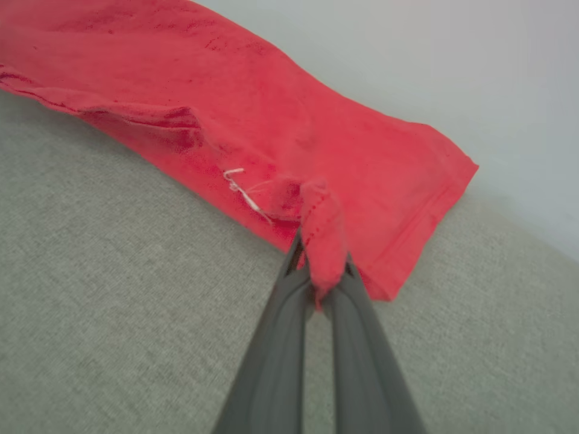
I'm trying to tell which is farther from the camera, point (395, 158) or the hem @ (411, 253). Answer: point (395, 158)
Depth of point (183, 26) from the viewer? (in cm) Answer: about 27.2 centimetres
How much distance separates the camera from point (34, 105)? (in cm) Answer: about 23.2 centimetres
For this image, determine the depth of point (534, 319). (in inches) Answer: about 7.7 inches
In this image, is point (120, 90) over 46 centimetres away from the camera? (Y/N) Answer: N
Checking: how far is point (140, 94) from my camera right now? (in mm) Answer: about 227 millimetres
